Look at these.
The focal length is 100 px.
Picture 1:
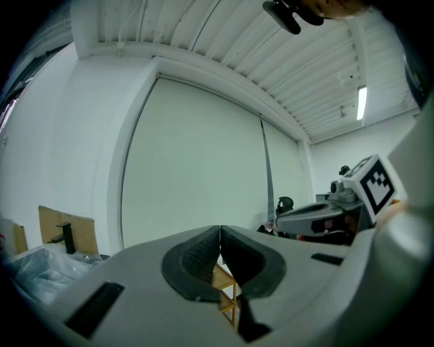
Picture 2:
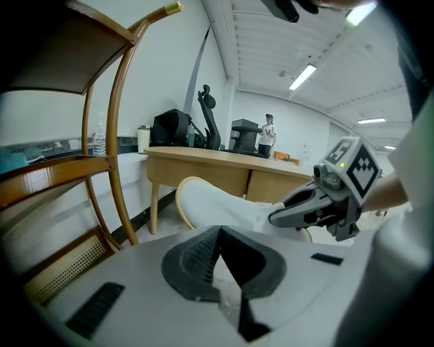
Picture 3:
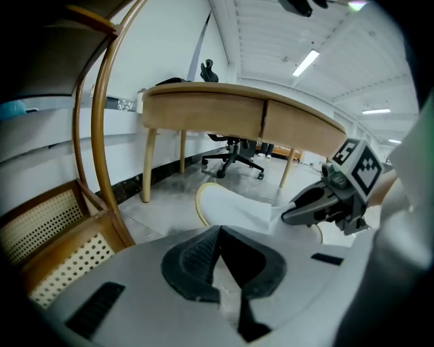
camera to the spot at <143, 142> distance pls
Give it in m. 0.45 m.
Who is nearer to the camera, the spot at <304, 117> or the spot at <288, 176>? The spot at <304, 117>.
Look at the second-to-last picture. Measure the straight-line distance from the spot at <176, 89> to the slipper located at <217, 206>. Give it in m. 1.26 m.
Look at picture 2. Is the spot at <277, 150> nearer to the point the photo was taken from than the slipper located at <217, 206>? No.
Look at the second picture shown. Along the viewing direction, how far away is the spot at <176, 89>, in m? 0.86 m.
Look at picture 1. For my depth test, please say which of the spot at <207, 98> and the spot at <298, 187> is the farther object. The spot at <298, 187>.
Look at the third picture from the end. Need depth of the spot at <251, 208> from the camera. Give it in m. 1.23 m.
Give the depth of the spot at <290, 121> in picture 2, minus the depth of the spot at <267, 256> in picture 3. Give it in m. 3.11 m.
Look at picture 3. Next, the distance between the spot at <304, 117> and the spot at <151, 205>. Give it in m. 0.67 m.
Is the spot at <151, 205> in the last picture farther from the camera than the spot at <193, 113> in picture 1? No.
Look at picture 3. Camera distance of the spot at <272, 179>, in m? 0.98 m.
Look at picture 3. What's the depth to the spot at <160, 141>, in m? 0.57 m.
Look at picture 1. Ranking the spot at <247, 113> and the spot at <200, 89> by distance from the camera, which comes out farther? The spot at <247, 113>.
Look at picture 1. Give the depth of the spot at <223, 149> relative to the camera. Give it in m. 1.17 m.
